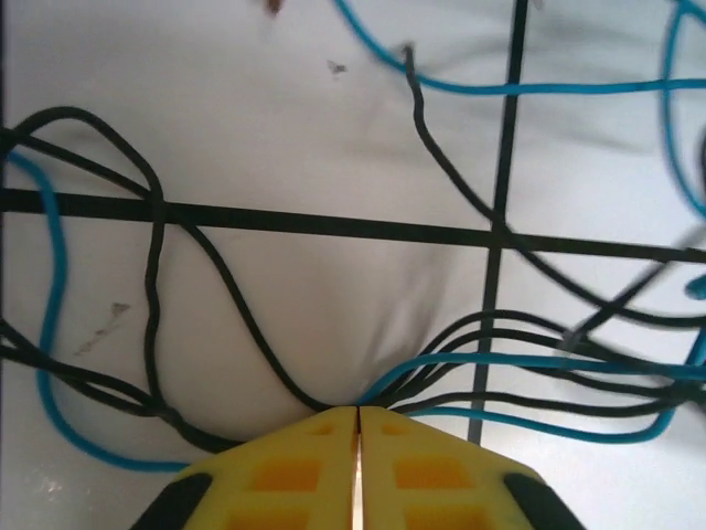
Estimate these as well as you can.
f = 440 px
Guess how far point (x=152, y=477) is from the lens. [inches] I'd say 3.4 inches.
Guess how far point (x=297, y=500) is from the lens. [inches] I'd say 2.3 inches.
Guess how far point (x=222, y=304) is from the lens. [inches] I'd say 3.4 inches.
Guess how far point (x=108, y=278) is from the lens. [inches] I'd say 3.1 inches.
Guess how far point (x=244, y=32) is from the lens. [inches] I'd say 3.2 inches.
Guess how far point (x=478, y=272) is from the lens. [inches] I'd say 4.0 inches.
